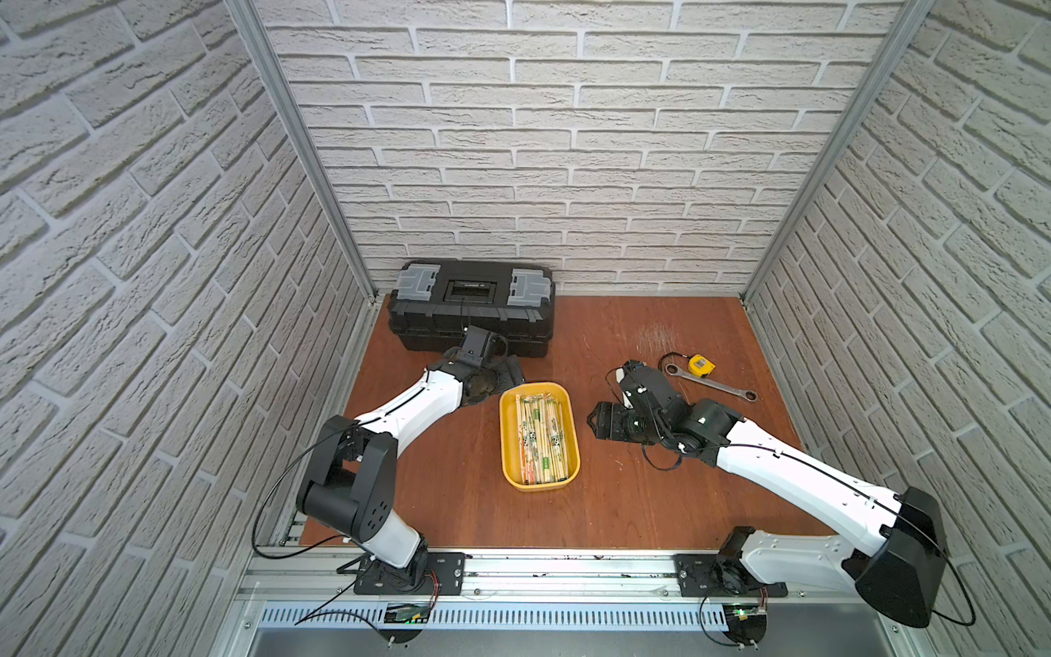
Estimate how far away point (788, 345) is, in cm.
107.8
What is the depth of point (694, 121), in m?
0.88
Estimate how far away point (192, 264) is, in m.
0.62
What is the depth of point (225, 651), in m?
0.69
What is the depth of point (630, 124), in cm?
87.6
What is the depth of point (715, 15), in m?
0.72
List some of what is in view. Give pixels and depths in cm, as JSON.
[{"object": "silver metal wrench", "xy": [673, 369], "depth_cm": 105.3}]
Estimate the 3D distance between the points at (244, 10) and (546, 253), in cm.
78.7
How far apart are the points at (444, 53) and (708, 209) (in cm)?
72.2
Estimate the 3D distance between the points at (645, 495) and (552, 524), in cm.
21.3
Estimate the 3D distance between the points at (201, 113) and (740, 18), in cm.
94.4
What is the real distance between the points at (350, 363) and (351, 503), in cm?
74.5
